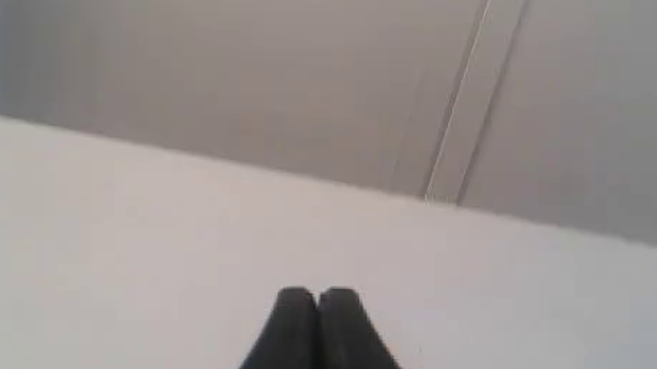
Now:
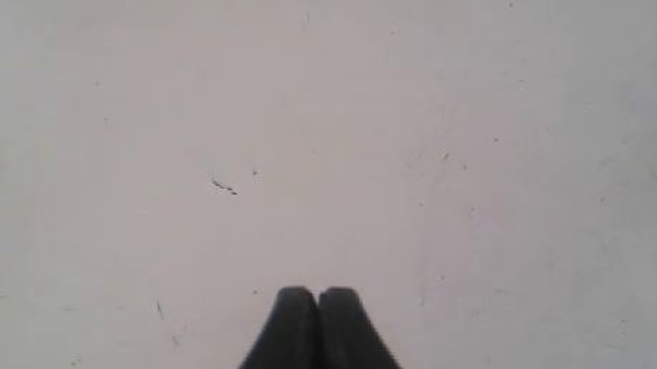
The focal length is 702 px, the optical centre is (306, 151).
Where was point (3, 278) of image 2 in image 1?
out of view
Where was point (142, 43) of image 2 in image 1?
[73, 347]
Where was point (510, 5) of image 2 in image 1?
[417, 359]
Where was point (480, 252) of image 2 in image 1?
out of view
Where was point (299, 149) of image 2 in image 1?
out of view
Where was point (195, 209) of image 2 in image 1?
out of view
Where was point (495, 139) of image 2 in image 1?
out of view
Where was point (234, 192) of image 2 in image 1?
out of view
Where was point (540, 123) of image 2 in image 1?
out of view
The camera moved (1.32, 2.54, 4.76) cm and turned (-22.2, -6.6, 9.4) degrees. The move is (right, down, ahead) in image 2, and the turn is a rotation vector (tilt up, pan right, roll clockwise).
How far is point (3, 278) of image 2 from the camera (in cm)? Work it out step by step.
Match in image 1: out of view, so can't triangulate
Depth by eye ≈ 27.8 cm
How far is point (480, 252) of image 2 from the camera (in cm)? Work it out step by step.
Match in image 1: out of view, so can't triangulate
Depth by eye ≈ 29.3 cm
